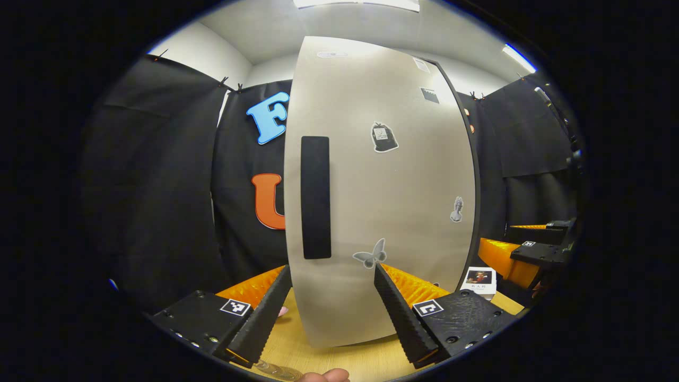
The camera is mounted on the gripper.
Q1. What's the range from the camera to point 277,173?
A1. 31.1 in

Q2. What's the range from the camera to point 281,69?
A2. 36.6 in

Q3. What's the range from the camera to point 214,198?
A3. 29.8 in

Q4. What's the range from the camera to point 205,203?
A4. 27.4 in

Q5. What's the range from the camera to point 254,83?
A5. 36.0 in

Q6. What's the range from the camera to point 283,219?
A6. 29.8 in

